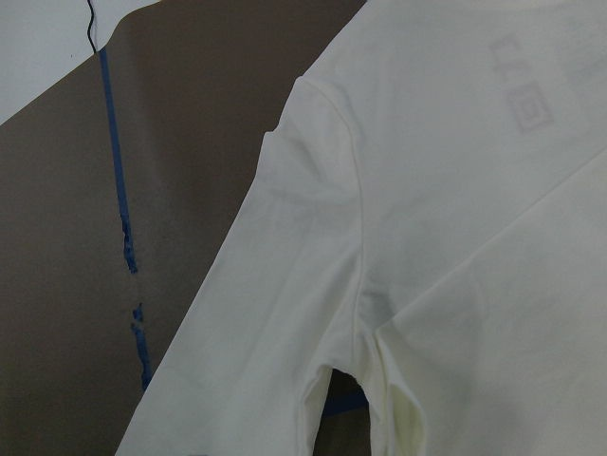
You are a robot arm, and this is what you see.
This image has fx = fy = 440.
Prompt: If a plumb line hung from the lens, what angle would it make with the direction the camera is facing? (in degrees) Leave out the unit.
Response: 29

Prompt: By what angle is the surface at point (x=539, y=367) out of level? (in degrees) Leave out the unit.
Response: 5

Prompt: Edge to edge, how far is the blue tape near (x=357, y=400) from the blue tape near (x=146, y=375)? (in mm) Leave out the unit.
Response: 149

